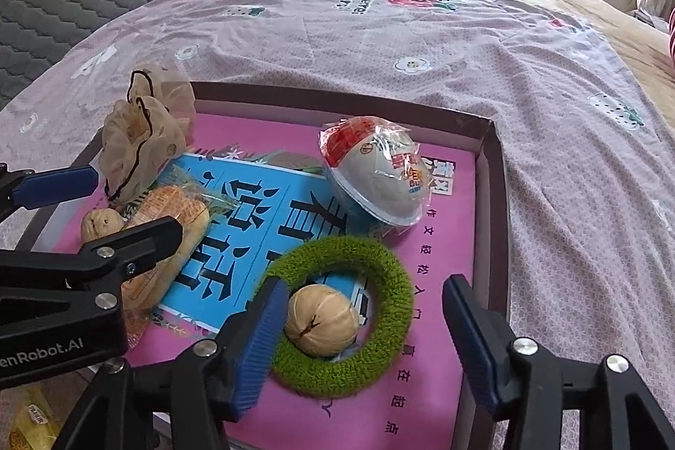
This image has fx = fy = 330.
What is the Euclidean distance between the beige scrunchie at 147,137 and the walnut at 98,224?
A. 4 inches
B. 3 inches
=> B.
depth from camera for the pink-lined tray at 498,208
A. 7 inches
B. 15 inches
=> A.
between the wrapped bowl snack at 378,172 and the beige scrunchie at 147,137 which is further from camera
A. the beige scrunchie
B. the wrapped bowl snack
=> A.
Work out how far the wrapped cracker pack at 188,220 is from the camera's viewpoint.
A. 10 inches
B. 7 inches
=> B.
